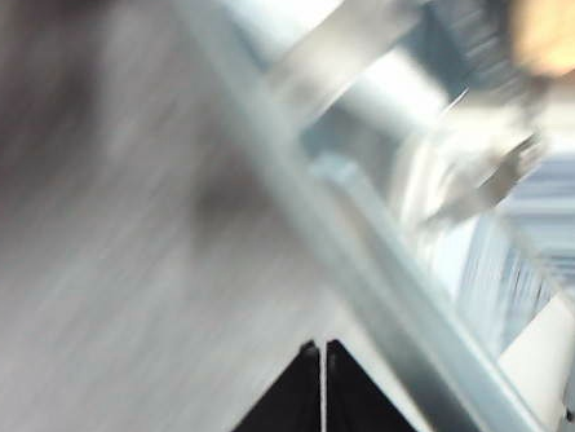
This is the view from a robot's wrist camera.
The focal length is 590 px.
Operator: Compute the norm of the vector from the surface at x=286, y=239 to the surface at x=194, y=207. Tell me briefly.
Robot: Estimated: 0.073 metres.
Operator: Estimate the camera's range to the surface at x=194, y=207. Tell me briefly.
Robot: Around 0.224 metres.
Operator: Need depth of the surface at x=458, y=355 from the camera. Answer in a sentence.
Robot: The depth is 0.099 metres.
